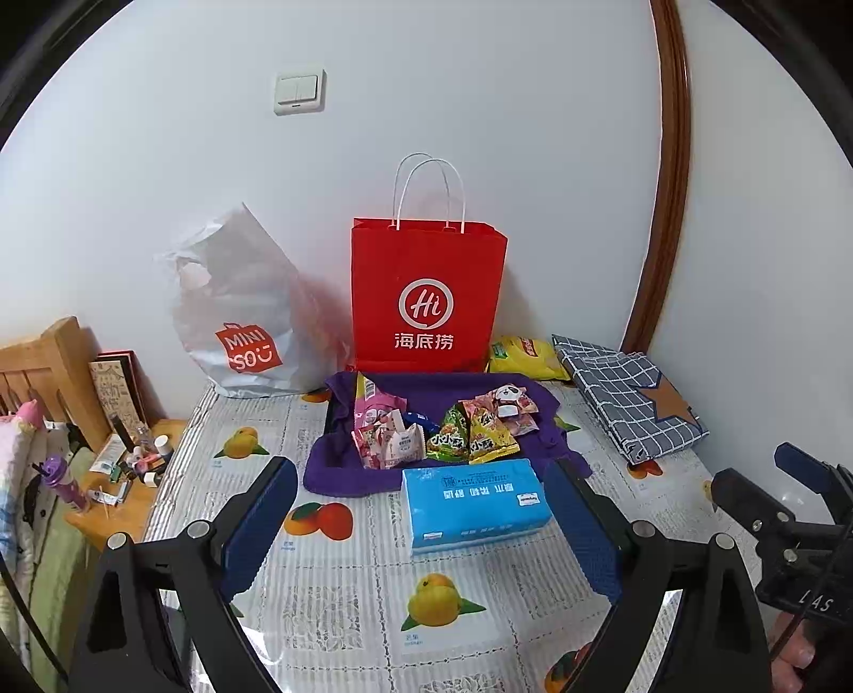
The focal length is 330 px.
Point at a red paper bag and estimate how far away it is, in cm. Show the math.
Location: (425, 280)
Endpoints: (352, 281), (500, 281)
Span in pixels = 500 − 352 = 148 px
Actual span ≈ 22.3 cm
Depth = focal length × actual span ÷ span in pixels = 330 × 22.3 ÷ 148 = 49.7 cm
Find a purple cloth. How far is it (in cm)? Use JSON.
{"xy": [333, 470], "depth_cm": 36.5}
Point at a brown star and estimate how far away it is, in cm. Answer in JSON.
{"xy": [667, 403], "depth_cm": 53.5}
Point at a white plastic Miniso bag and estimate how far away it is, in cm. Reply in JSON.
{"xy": [247, 316], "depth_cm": 40.4}
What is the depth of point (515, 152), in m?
0.490
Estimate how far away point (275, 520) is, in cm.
8.7
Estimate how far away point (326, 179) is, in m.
0.478
